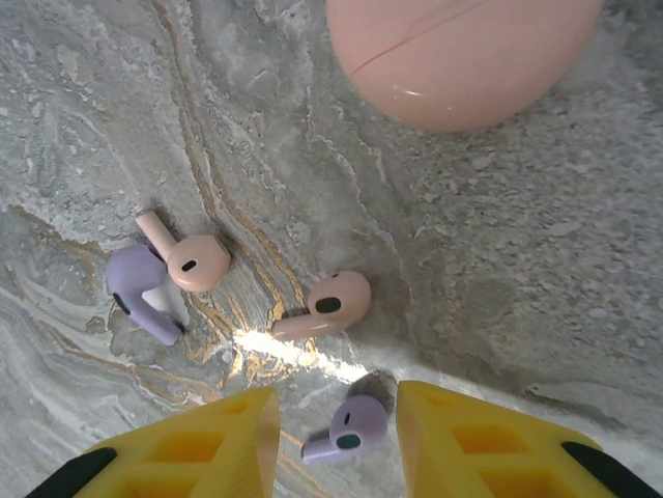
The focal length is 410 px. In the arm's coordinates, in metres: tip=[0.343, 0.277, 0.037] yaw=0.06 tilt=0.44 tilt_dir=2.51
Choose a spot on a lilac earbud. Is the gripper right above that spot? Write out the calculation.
Lilac earbud: at (347, 430)
Spot straight below the gripper: (361, 366)
Error right in the image ≈ 0.000 m
Error up in the image ≈ -0.011 m
Image right, in the arm's axes = (cos(yaw), sin(yaw)) = (cos(0.06), sin(0.06)) = (0.998, 0.060)
Image up, in the arm's axes = (-sin(yaw), cos(yaw)) = (-0.060, 0.998)
Move = error right × image right + error up × image up = 0.000 × (0.998, 0.060) + (-0.011) × (-0.060, 0.998) = (0.001, -0.011) m
Goal = tip + move = (0.343, 0.277) + (0.001, -0.011) = (0.344, 0.266) m
Length of the move = √(0.001² + (-0.011)²) = 0.011 m
Lined up (within 0.02 m)? 0.011 < 0.02, so yes
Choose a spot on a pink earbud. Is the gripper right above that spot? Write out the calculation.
Pink earbud: at (329, 303)
Spot straight below the gripper: (361, 366)
Error right in the image ≈ -0.002 m
Error up in the image ≈ 0.023 m
Image right, in the arm's axes = (cos(yaw), sin(yaw)) = (cos(0.06), sin(0.06)) = (0.998, 0.060)
Image up, in the arm's axes = (-sin(yaw), cos(yaw)) = (-0.060, 0.998)
Move = error right × image right + error up × image up = -0.002 × (0.998, 0.060) + 0.023 × (-0.060, 0.998) = (-0.003, 0.023) m
Goal = tip + move = (0.343, 0.277) + (-0.003, 0.023) = (0.340, 0.300) m
Length of the move = √((-0.003)² + 0.023²) = 0.023 m
Lined up (within 0.02 m)? 0.023 ≥ 0.02, so no
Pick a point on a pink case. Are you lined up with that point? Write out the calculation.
Pink case: at (461, 57)
Spot straight below the gripper: (361, 366)
Error right in the image ≈ 0.026 m
Error up in the image ≈ 0.071 m
Image right, in the arm's axes = (cos(yaw), sin(yaw)) = (cos(0.06), sin(0.06)) = (0.998, 0.060)
Image up, in the arm's axes = (-sin(yaw), cos(yaw)) = (-0.060, 0.998)
Move = error right × image right + error up × image up = 0.026 × (0.998, 0.060) + 0.071 × (-0.060, 0.998) = (0.022, 0.072) m
Goal = tip + move = (0.343, 0.277) + (0.022, 0.072) = (0.365, 0.349) m
Length of the move = √(0.022² + 0.072²) = 0.075 m
Lined up (within 0.02 m)? 0.075 ≥ 0.02, so no
